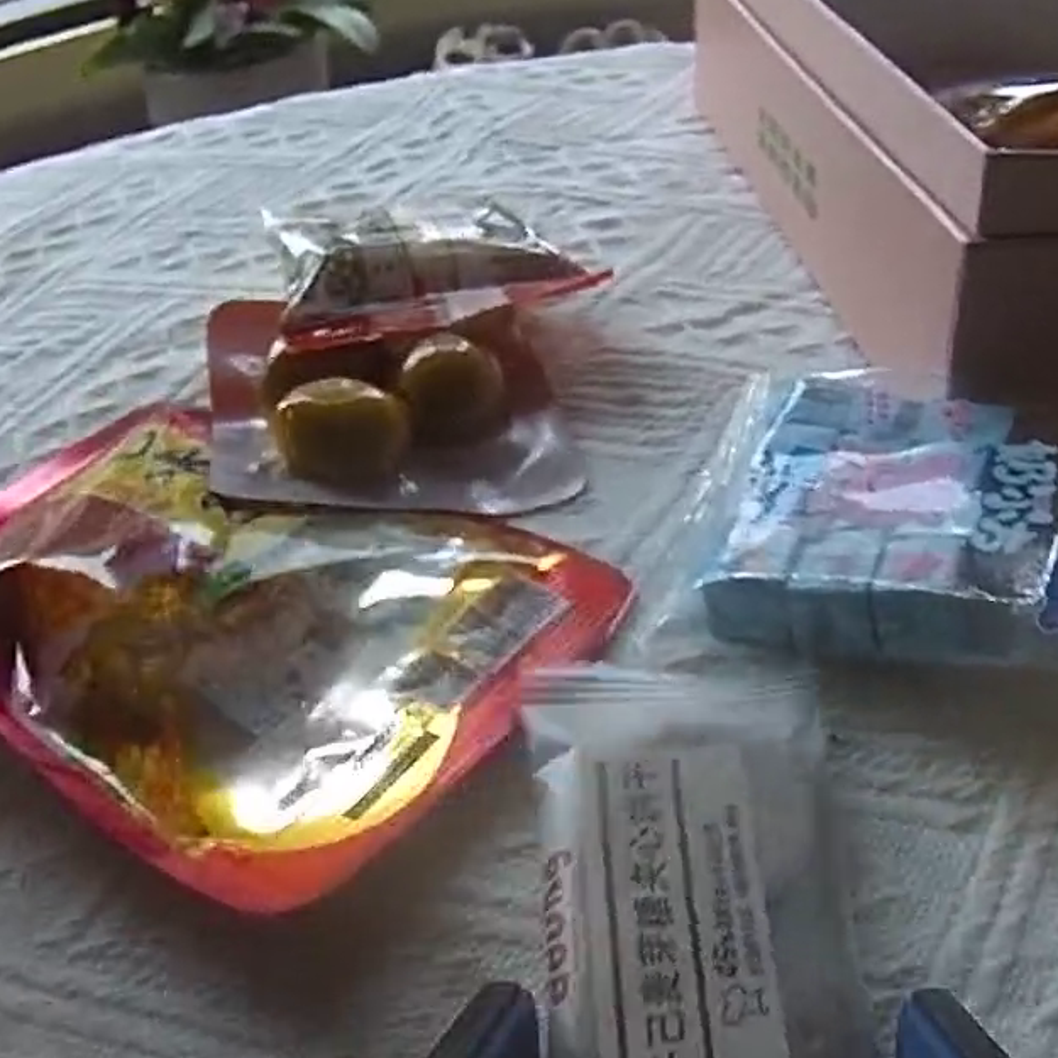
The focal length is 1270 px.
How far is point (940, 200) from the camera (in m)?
0.225
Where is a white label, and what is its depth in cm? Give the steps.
Location: (688, 1006)
Opposite edges: (590, 943), (766, 919)
Span in pixels = √((766 - 590)² + (943 - 919)²) = 178 px
Real span ≈ 2.2 cm
Depth = focal length × real span / span in pixels = 1270 × 2.2 / 178 = 15.7 cm
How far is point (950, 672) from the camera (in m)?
0.215
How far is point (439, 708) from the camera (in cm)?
19.4
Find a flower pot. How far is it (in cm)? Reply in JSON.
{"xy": [207, 90], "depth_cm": 144.0}
